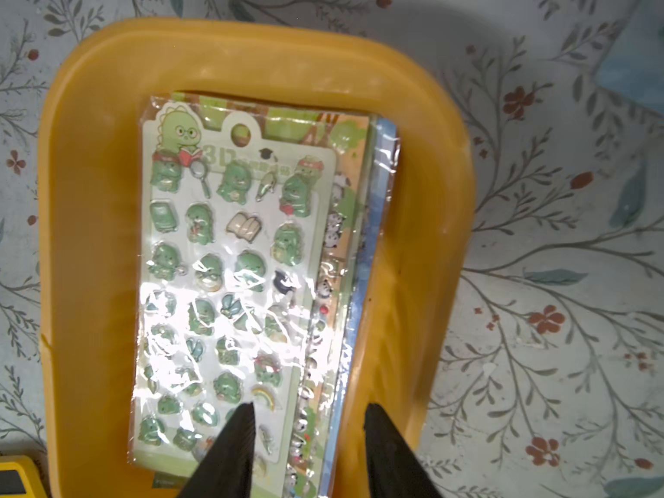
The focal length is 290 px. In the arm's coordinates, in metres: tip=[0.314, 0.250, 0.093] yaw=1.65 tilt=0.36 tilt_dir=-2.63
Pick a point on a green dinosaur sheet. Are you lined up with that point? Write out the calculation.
Green dinosaur sheet: at (223, 270)
Going straight down, the gripper lands at: (328, 355)
Offset right in the picture: about -0.050 m
Offset up in the picture: about 0.037 m
Picture right, in the arm's axes = (cos(yaw), sin(yaw)) = (cos(1.65), sin(1.65)) = (-0.079, 0.997)
Picture up, in the arm's axes = (-sin(yaw), cos(yaw)) = (-0.997, -0.079)
Move = offset right * picture right + offset up * picture up = -0.050 * (-0.079, 0.997) + 0.037 * (-0.997, -0.079) = (-0.033, -0.053) m
Goal = tip + move = (0.314, 0.250) + (-0.033, -0.053) = (0.281, 0.197) m
Distance to move = sqrt((-0.033)^2 + (-0.053)^2) = 0.062 m
Lined up (within 0.02 m)? 0.062 >= 0.02, so no
